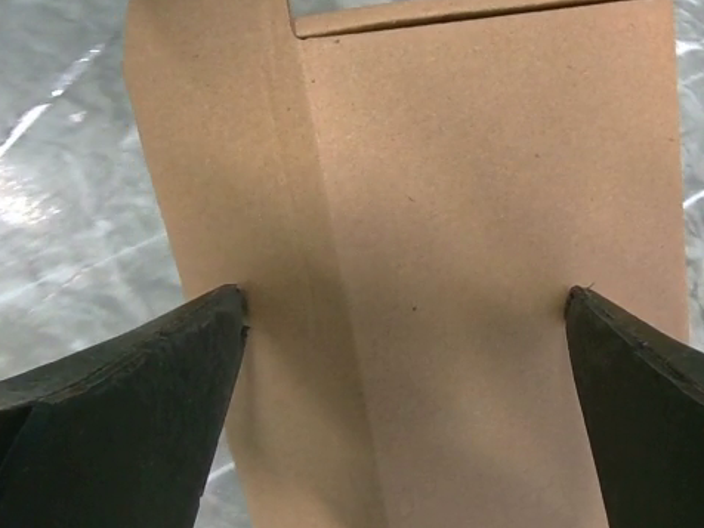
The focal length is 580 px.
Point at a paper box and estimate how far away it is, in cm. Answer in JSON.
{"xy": [407, 173], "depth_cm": 13.7}
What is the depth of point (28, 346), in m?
0.169
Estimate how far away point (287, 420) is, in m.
0.157
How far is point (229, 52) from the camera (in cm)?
13.2
